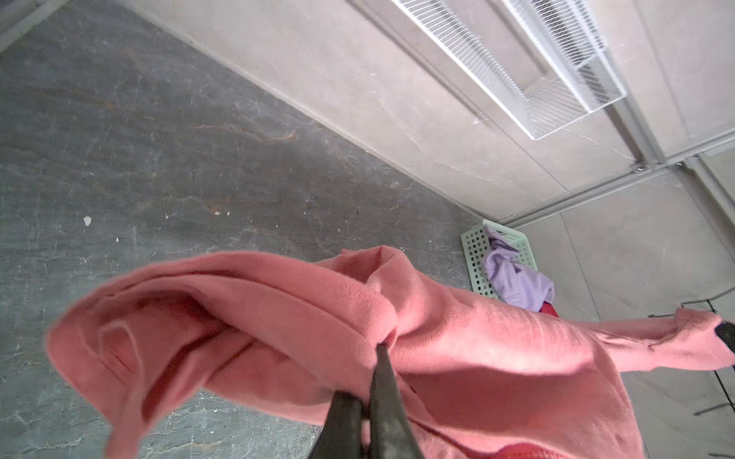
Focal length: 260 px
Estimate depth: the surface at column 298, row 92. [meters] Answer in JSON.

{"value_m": 0.548}

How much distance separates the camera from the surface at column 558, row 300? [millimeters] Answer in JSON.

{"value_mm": 754}

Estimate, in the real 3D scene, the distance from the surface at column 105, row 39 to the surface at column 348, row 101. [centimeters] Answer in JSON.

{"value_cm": 38.7}

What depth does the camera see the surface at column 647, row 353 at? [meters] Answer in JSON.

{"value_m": 0.244}

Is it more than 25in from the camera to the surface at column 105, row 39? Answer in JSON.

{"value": false}

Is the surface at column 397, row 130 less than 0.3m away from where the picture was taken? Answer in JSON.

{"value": false}

